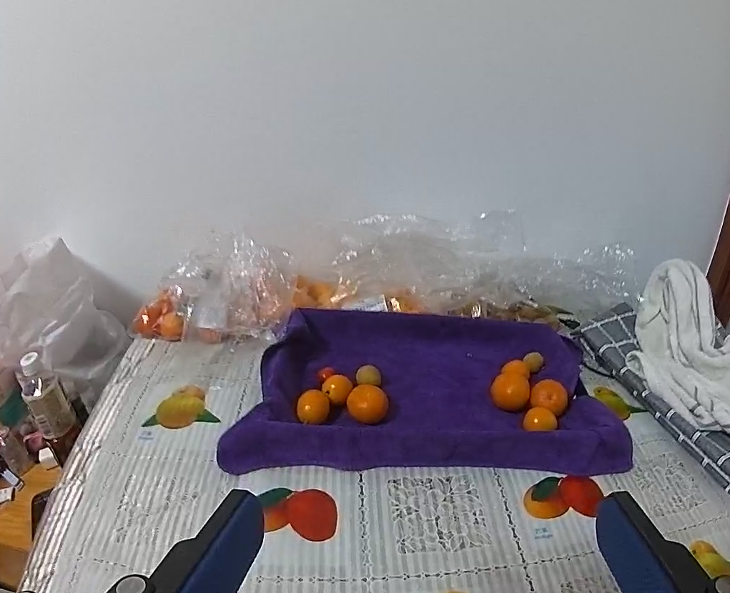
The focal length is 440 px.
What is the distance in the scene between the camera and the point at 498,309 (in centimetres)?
56.7

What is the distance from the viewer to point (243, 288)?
54.0cm

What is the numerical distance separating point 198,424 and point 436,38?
0.548 m

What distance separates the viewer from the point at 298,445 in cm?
36.7

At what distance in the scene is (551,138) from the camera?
22.43 inches

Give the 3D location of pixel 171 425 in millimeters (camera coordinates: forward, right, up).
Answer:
(410, -204, -123)

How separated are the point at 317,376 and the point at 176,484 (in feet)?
0.606

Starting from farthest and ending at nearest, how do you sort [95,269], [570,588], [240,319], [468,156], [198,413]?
[95,269], [468,156], [240,319], [198,413], [570,588]

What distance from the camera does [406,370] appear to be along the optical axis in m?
0.495

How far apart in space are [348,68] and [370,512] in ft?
1.731

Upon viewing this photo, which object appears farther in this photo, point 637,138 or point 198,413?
point 637,138

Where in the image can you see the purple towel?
(431, 421)

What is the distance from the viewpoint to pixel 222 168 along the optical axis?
595mm

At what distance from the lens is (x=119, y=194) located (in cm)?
60.5

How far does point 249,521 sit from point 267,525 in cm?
25.2

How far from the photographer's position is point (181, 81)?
0.537m

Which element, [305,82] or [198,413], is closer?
[198,413]

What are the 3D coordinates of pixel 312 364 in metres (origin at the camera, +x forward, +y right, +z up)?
(0.503, -0.062, -0.077)
